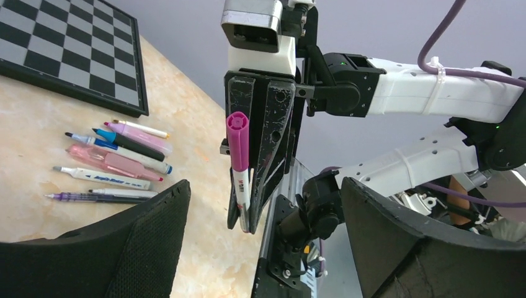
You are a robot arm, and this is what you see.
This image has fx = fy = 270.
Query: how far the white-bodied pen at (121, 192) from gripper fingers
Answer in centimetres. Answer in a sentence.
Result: The gap between the jaw tips and the white-bodied pen at (121, 192) is about 25.3 cm.
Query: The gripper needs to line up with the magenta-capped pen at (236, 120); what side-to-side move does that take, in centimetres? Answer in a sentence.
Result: Taken left-right from the claw, the magenta-capped pen at (236, 120) is located 1.7 cm left.
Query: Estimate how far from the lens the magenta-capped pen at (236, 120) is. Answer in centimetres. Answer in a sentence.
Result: The scene depth at the magenta-capped pen at (236, 120) is 15.2 cm.
